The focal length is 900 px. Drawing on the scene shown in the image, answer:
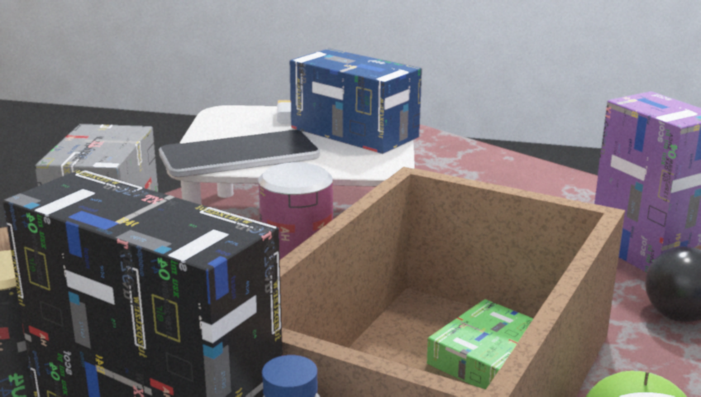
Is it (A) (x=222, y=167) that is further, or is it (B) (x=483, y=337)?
(A) (x=222, y=167)

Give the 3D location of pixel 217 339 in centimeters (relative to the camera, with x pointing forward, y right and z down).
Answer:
(48.8, -7.2, 7.6)

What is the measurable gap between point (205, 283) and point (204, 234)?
0.042 metres

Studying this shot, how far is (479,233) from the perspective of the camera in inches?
31.31

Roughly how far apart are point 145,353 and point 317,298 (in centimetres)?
19.3

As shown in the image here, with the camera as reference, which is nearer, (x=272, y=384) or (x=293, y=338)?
(x=272, y=384)

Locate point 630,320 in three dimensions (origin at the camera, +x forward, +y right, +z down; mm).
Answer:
(809, 251, 109)

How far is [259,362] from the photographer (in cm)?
52.9

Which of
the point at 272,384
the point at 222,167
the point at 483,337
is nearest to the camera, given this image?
the point at 272,384

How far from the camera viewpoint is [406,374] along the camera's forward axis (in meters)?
0.525

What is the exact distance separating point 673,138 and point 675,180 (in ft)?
0.134

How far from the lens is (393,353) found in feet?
2.471

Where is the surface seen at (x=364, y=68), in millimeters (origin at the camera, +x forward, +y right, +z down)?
(910, 15, -131)

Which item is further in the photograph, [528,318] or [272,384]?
[528,318]

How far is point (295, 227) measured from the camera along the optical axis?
0.783m

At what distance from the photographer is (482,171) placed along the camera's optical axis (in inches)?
44.52

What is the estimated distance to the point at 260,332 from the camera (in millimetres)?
523

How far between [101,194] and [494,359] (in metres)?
0.328

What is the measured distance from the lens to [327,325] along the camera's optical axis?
716 mm

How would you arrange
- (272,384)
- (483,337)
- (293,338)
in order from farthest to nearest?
(483,337)
(293,338)
(272,384)

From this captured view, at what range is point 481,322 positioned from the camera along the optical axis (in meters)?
0.750

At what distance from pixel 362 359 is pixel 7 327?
24.7 centimetres

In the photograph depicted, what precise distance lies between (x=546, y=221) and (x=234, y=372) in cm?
35.0
